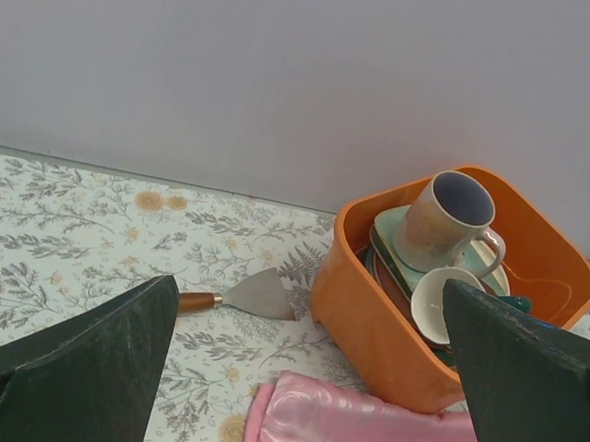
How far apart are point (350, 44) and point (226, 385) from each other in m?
0.458

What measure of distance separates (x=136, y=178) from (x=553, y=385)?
0.695 metres

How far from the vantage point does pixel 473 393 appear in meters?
0.119

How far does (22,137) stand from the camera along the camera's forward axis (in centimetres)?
68.0

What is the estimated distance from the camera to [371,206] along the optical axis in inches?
23.65

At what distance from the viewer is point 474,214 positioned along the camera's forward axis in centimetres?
54.5

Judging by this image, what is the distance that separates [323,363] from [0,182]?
49.9 cm

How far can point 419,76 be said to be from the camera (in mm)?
634

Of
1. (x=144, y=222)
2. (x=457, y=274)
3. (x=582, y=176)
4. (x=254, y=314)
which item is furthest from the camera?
(x=582, y=176)

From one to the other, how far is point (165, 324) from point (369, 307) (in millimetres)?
392

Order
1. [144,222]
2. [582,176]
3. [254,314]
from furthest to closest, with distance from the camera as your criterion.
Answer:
[582,176], [144,222], [254,314]

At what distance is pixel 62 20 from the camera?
0.560 meters

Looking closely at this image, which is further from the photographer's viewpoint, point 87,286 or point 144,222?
point 144,222

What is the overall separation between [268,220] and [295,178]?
86 mm

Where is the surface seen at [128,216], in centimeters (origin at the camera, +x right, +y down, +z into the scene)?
(-23.6, -0.6, 65.3)

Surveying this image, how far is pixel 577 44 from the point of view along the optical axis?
23.81 inches

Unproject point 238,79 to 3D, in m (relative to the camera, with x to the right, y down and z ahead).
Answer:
(-0.077, -0.193, 0.627)

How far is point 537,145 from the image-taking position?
73.2cm

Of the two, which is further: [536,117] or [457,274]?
[536,117]

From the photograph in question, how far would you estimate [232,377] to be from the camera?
547 mm

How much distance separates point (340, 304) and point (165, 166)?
1.199ft

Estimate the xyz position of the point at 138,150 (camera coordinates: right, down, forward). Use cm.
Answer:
(-23.9, -10.7, 70.6)

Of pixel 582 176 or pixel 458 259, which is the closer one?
pixel 458 259
